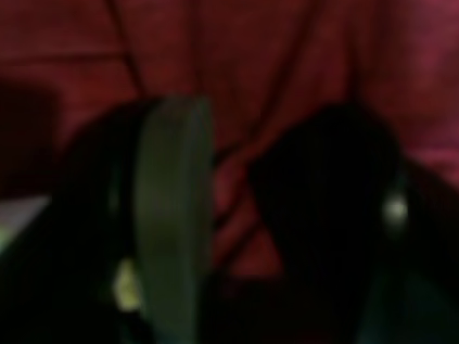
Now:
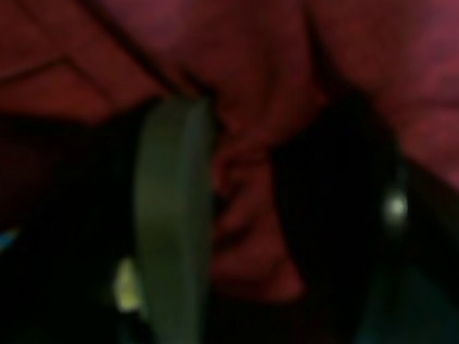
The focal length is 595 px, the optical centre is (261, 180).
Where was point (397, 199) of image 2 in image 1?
on the gripper
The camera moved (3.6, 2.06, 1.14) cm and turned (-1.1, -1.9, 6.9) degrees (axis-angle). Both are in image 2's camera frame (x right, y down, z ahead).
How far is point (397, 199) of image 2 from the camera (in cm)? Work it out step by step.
In image 1: it moves with the camera, so can't triangulate
Depth ~ 8.8 cm
